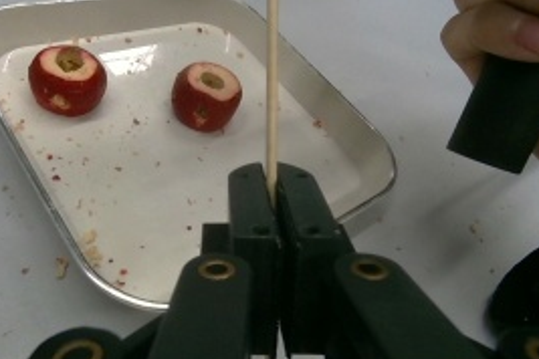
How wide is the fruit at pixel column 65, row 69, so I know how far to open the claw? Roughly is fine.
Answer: 0.03 metres
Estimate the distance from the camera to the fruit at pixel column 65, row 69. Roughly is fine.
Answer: 0.18 metres
